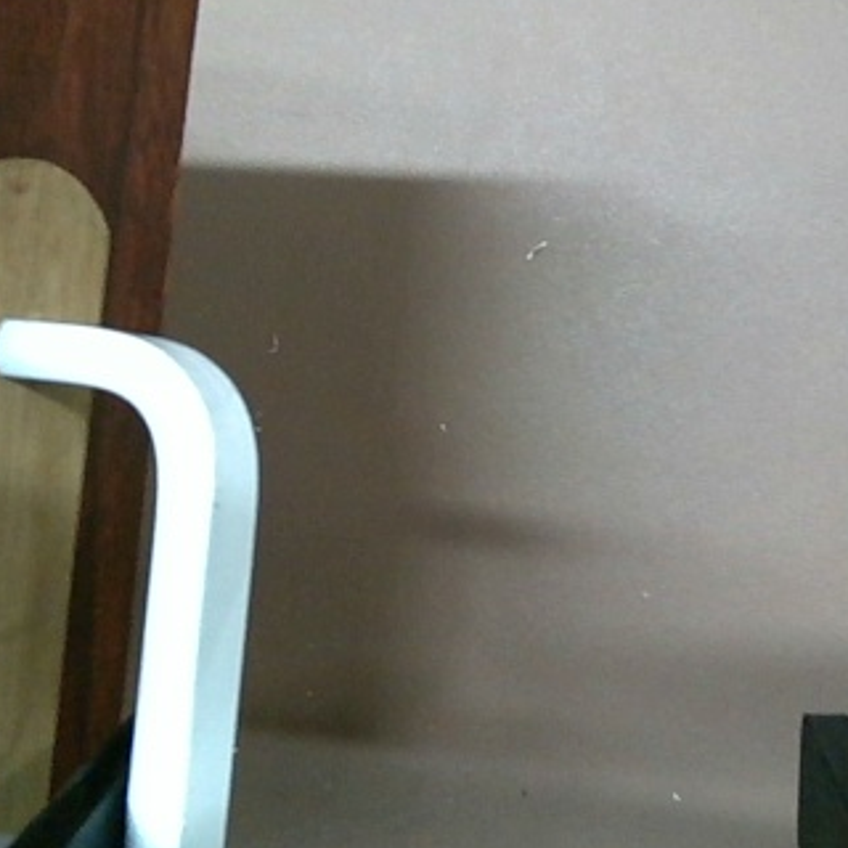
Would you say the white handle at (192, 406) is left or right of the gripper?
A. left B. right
A
